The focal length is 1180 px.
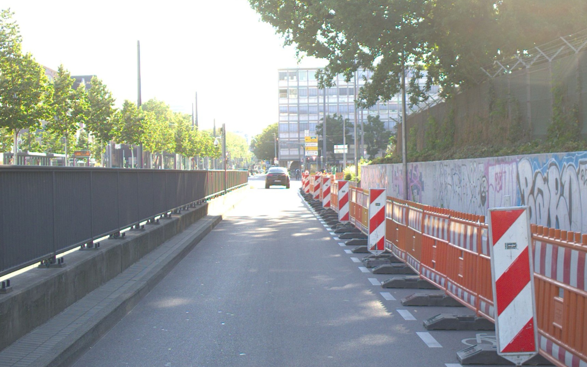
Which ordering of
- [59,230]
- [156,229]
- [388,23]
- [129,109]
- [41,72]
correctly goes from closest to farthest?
1. [59,230]
2. [156,229]
3. [388,23]
4. [41,72]
5. [129,109]

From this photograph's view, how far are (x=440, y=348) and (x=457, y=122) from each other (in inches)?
1321

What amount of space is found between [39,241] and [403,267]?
8.46 metres

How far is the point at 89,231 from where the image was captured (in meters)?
13.6

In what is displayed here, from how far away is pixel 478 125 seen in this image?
127 feet

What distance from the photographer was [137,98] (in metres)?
70.4

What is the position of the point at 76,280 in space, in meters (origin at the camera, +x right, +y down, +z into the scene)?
(-2.13, 0.95, 11.58)

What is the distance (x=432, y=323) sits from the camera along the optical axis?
12363 mm

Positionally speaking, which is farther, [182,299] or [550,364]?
[182,299]

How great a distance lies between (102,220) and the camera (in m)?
14.5

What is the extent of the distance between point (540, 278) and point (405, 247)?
11.2 m

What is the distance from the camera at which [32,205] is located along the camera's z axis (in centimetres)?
1054

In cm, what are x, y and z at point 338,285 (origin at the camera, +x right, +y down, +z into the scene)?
(64, 143, 1659)

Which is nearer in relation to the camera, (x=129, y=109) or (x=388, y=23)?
(x=388, y=23)

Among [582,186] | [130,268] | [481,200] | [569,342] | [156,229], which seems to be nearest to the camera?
[569,342]

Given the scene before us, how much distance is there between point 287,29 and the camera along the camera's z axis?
164 ft

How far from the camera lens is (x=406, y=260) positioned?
20198 millimetres

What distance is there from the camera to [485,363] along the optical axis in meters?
8.67

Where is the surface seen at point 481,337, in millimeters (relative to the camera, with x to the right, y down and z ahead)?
(1804, 1473, 11330)

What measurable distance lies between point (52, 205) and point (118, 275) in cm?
310

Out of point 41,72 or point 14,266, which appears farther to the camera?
point 41,72

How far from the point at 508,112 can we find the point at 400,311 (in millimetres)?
19674

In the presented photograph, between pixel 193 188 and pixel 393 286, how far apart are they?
13.4 metres
